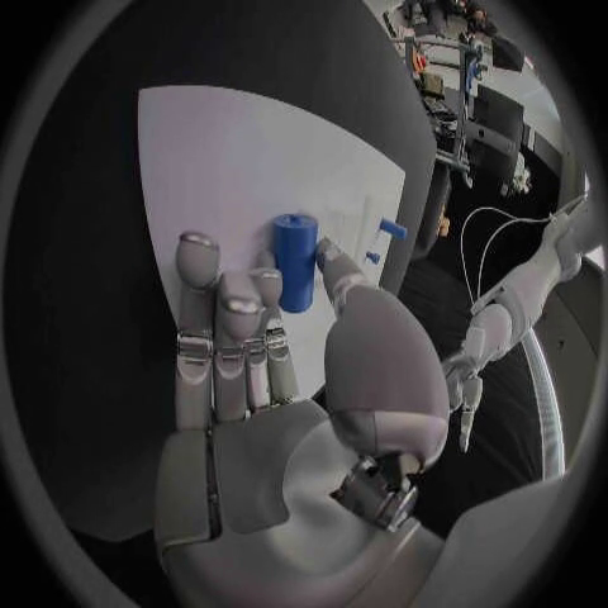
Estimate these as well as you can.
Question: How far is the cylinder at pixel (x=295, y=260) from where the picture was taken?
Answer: ~12.3 cm

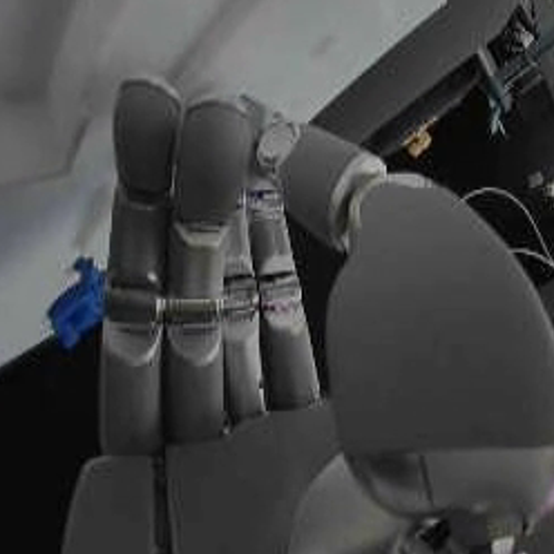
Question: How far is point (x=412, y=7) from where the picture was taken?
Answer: ~14.1 cm

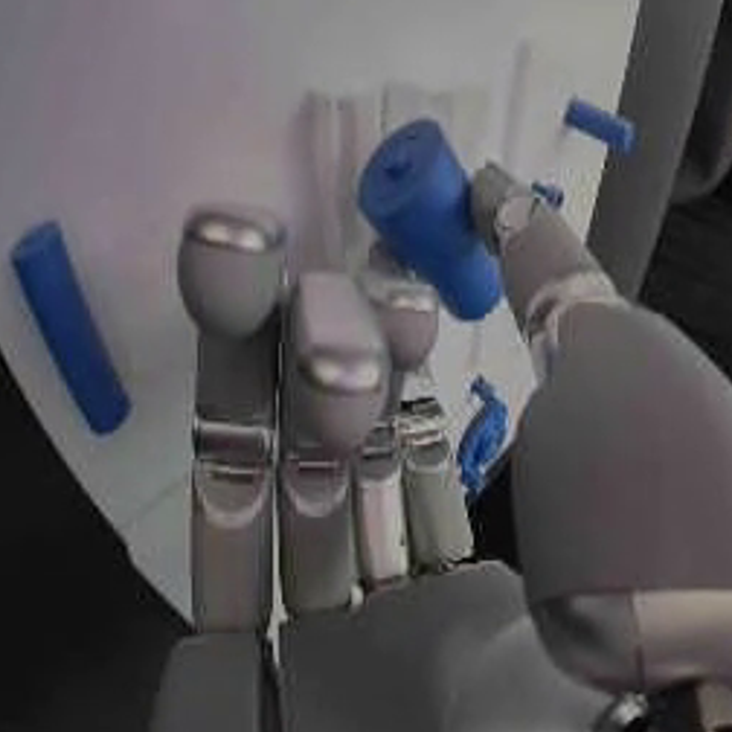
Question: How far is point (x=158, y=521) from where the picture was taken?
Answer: ~15.3 cm

